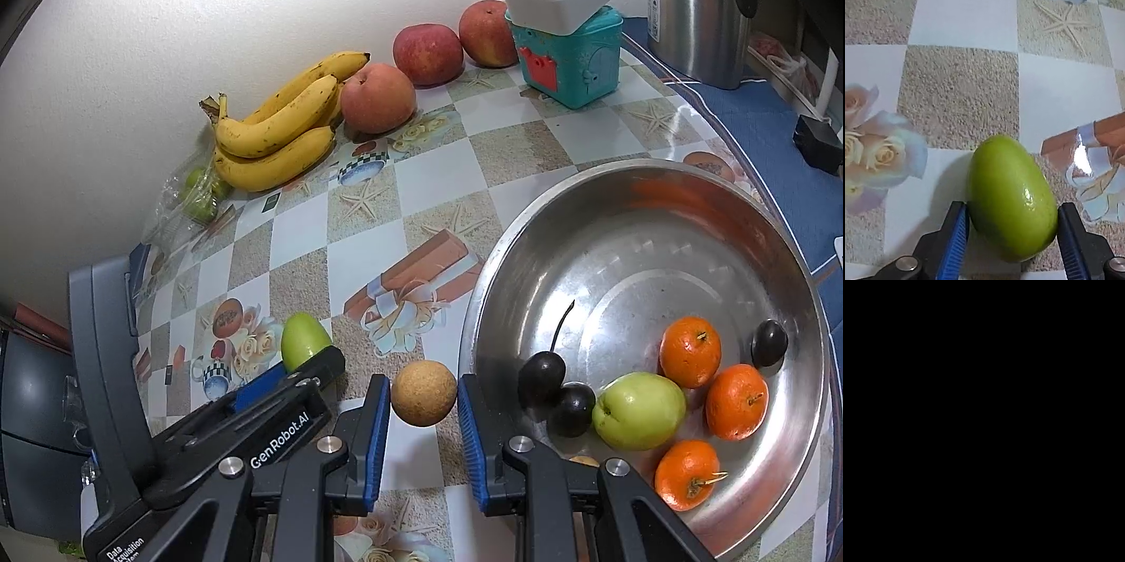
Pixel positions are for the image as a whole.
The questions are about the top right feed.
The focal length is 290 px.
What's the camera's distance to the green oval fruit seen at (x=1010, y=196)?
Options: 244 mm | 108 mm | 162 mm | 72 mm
108 mm

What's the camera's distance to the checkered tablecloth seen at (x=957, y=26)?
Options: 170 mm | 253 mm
170 mm

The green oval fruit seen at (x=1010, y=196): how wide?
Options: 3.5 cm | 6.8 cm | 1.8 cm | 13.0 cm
3.5 cm

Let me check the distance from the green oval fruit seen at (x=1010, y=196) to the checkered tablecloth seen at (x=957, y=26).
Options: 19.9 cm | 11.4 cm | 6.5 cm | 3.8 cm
11.4 cm

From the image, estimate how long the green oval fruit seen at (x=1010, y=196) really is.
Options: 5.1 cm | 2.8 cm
5.1 cm

